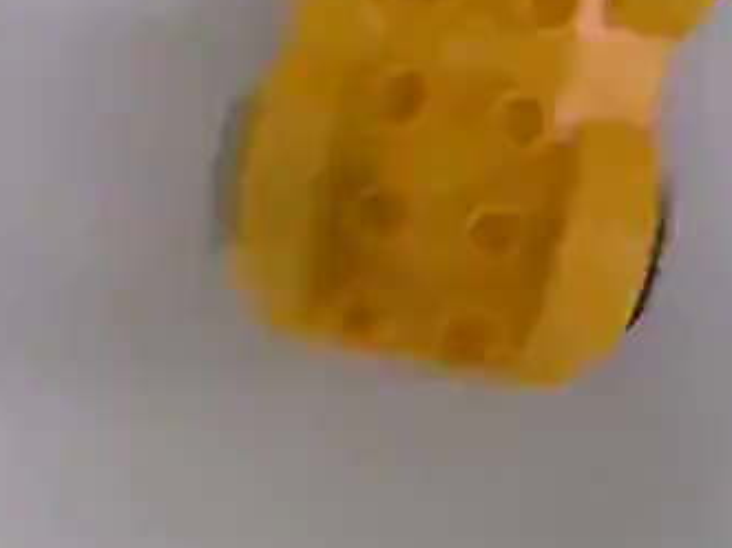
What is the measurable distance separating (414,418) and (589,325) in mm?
49

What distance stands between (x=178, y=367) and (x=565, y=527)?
0.267 ft

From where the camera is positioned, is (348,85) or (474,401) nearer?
(348,85)

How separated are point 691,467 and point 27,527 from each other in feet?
0.444

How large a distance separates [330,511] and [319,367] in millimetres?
31

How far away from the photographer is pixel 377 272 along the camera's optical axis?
131mm

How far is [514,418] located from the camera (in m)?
0.163

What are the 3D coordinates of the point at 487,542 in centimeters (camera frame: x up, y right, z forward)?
(-5.3, 2.4, 17.2)

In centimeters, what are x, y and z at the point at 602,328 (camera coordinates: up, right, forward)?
(-0.8, 3.5, 12.8)

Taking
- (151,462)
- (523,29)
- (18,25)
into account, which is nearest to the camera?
(523,29)

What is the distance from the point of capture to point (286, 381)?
166 millimetres

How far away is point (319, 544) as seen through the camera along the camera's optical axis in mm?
176

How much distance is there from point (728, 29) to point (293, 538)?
0.409ft

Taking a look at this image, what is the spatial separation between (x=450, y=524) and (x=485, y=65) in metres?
0.094

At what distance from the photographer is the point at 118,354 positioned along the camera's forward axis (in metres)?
0.168

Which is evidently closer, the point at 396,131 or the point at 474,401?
the point at 396,131

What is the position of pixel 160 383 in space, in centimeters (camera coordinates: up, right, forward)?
(-2.1, -4.0, 16.9)

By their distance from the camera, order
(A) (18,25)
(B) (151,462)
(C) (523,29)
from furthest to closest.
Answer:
(B) (151,462) → (A) (18,25) → (C) (523,29)

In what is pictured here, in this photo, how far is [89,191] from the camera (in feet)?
0.518

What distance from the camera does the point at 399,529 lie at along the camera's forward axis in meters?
0.173

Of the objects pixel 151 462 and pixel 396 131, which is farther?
pixel 151 462

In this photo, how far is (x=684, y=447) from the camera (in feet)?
0.529

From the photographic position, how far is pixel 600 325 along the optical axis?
127 mm
